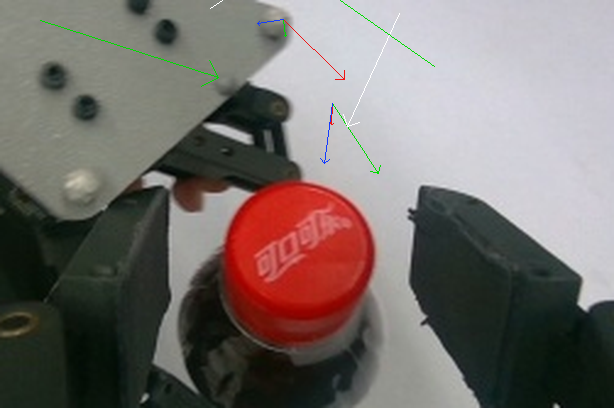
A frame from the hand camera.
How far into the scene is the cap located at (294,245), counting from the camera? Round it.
0.09 metres

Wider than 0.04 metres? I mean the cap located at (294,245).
Nope

